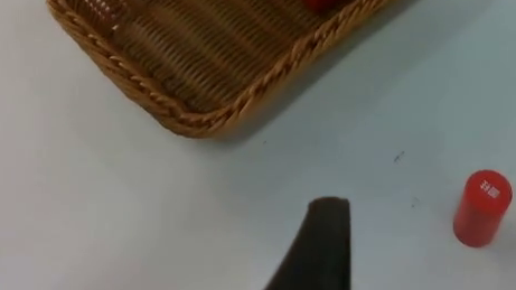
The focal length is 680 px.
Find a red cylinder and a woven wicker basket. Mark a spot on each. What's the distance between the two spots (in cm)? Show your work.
Red cylinder: pixel (486, 198), depth ≈ 41.4 cm
Woven wicker basket: pixel (183, 8), depth ≈ 55.9 cm
Gap in the image plane ≈ 25.1 cm
Depth gap = 55.9 - 41.4 = 14.5 cm
Distance = √(gap in the image plane² + depth gap²) = √(25.1² + 14.5²) = 29.0 cm
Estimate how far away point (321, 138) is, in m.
0.505
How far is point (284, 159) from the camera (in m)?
0.494
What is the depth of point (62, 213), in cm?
46.7
